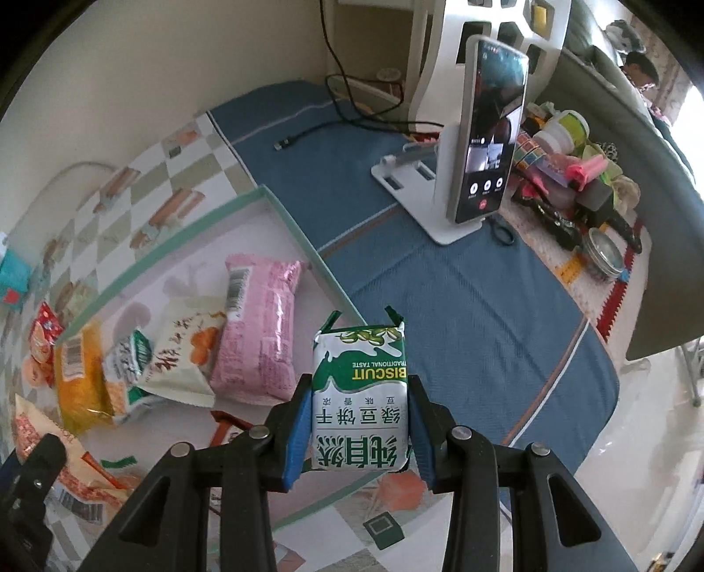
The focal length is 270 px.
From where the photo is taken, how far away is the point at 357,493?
0.150 metres

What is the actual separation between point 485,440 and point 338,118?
37.9cm

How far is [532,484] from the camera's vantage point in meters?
0.050

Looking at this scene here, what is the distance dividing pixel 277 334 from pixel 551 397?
0.219 meters

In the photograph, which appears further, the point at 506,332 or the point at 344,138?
the point at 344,138

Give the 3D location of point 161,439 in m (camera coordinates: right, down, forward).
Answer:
(-0.154, 0.102, 0.153)

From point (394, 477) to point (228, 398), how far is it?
125mm

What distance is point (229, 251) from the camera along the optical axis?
0.212 m

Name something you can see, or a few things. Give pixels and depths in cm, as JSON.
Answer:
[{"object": "stand", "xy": [445, 176], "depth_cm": 17.8}]

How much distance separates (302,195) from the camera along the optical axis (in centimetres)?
24.0

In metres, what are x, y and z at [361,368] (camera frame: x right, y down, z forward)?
(0.002, 0.023, 0.106)

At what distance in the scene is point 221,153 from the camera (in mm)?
267

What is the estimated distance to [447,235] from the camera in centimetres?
22.3

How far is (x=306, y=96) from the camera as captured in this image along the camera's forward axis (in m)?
0.325

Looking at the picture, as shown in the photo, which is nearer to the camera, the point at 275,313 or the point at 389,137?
the point at 275,313

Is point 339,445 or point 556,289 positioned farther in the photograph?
point 556,289

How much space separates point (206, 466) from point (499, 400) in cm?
19.1

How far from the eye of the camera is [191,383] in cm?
14.4
